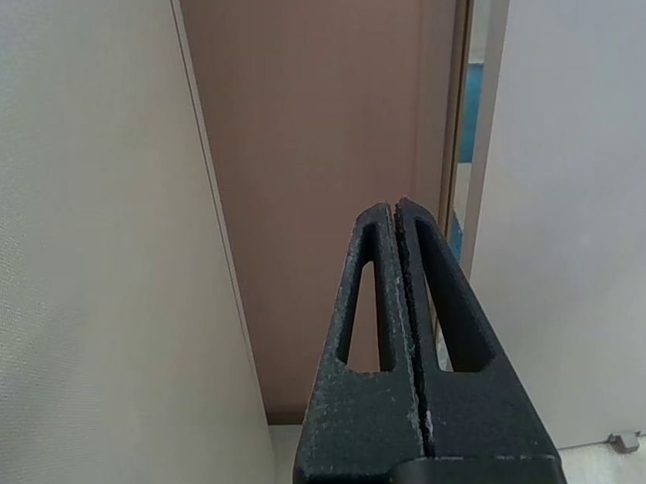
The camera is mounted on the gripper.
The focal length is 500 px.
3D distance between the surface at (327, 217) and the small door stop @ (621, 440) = 61.3 centimetres
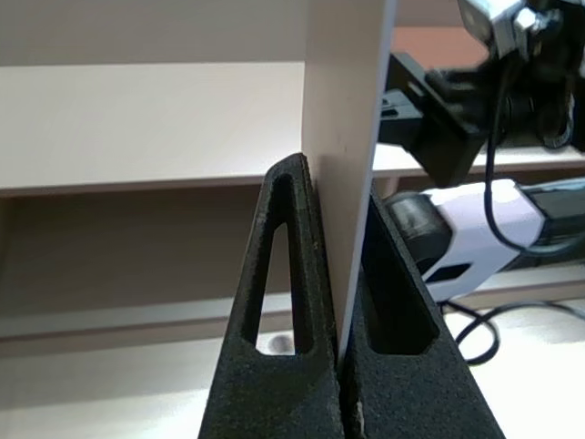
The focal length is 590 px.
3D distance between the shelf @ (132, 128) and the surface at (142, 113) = 6.1 centimetres
